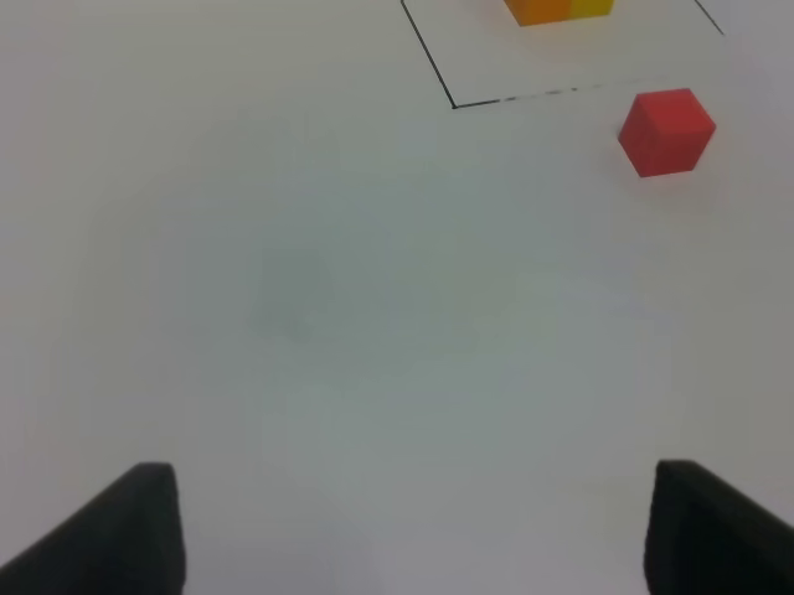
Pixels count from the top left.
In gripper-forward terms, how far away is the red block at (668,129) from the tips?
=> Still 379 millimetres.
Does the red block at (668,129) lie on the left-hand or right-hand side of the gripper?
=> Right.
